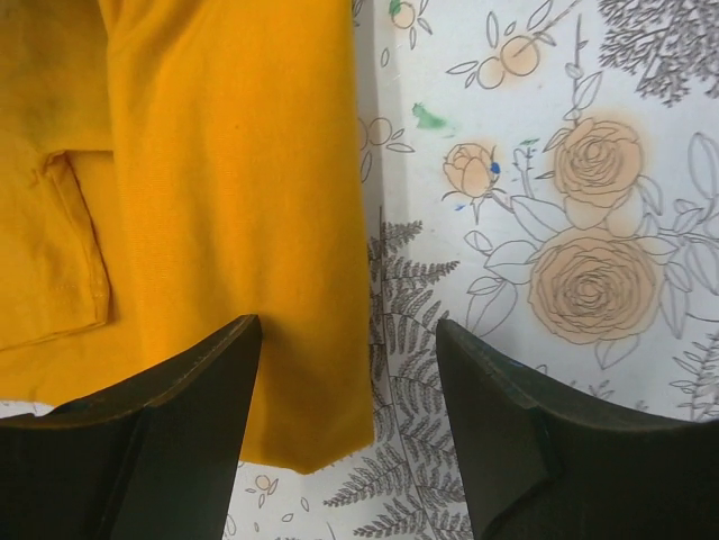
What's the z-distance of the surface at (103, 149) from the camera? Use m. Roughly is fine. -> Approx. 0.18m
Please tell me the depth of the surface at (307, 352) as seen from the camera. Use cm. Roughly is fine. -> Approx. 15cm
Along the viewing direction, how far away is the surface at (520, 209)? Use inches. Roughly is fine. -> Approx. 6in
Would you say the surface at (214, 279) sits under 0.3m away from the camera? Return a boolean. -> True
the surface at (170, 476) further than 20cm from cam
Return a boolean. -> False
